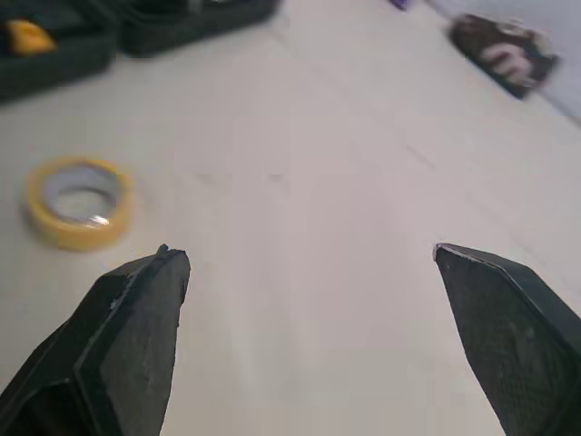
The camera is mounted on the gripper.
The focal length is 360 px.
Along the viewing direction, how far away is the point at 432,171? 13.0 inches.
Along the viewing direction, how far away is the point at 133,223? 7.2 inches.
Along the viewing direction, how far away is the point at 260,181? 9.2 inches.
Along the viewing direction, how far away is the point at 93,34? 8.8 inches.
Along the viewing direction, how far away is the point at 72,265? 6.4 inches.
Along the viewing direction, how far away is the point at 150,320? 2.8 inches.
